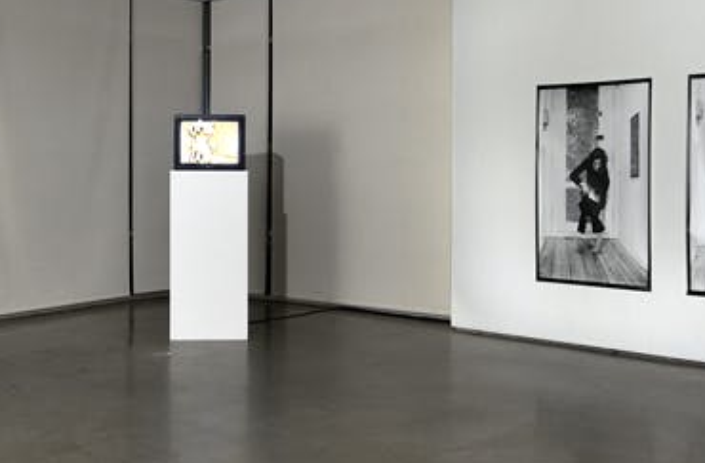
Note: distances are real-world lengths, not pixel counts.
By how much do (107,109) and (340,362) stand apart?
5115 millimetres

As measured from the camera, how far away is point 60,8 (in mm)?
10607

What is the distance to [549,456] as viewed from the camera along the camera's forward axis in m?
5.25

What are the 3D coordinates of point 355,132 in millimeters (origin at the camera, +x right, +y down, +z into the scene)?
(17, -1151, 10967)

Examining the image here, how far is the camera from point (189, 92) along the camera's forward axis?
12.3 m

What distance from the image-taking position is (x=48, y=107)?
10488 mm

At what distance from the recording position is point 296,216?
11.6m

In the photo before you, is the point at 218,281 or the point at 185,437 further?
the point at 218,281

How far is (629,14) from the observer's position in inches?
326

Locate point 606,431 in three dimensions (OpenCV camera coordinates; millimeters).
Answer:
(1572, 1250, 5802)

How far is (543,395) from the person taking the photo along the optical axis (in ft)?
22.1

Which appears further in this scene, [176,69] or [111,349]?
[176,69]

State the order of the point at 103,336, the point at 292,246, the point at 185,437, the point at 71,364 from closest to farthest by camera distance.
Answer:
1. the point at 185,437
2. the point at 71,364
3. the point at 103,336
4. the point at 292,246

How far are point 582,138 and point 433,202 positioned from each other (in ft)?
7.01

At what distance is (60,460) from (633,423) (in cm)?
355

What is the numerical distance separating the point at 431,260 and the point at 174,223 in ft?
9.85

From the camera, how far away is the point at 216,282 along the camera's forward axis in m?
8.87

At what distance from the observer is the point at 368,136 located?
10.8 m

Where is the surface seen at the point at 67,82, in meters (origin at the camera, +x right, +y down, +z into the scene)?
(-3.32, -1.72, 10.72)

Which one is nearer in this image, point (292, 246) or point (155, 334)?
point (155, 334)

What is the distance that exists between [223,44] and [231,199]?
4177 mm

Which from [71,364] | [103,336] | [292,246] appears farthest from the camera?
[292,246]

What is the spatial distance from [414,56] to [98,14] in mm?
3842
